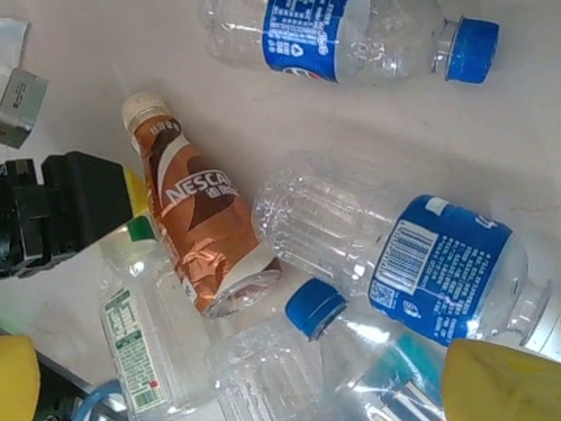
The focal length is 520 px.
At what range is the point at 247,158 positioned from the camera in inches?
13.55

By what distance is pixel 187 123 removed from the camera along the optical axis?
0.365 m

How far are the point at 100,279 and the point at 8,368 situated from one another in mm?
343

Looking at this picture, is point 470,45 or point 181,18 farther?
point 181,18

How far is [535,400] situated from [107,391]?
1.260 ft

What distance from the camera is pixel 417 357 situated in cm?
27.2

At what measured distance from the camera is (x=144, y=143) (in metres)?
0.335

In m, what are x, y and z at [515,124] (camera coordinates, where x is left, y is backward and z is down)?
(-0.121, -0.273, -0.044)

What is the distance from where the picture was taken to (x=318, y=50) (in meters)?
0.263

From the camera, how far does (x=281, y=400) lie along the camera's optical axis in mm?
282

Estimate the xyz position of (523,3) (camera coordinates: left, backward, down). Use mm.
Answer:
(-125, -269, -107)

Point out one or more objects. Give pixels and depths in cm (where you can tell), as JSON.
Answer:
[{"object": "clear plastic bottle", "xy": [137, 343]}, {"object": "brown-labelled bottle", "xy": [203, 232], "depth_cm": 29.3}]

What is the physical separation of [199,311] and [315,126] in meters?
0.132

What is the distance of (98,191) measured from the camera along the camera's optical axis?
0.992ft

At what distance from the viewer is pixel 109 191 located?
31.0 centimetres

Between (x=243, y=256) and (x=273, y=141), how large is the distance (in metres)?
0.087

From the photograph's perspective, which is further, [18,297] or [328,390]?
[18,297]
